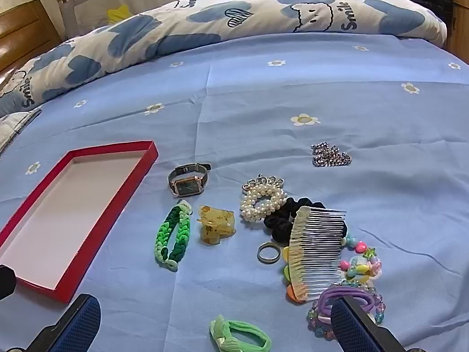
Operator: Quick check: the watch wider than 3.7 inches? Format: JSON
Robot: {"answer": false}
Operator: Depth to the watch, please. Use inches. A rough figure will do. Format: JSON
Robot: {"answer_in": 14}
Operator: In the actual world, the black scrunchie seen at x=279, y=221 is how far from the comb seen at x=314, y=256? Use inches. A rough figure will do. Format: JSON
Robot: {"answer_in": 2}
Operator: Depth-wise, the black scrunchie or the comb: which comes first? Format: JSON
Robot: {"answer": "comb"}
